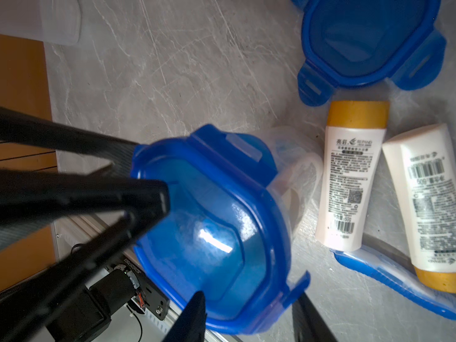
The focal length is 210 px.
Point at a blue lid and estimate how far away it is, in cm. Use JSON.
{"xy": [217, 249], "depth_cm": 8.6}
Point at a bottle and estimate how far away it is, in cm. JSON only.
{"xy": [447, 258], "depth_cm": 15.4}
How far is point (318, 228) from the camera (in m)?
0.20
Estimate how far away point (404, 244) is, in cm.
18.7
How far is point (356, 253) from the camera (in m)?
0.19
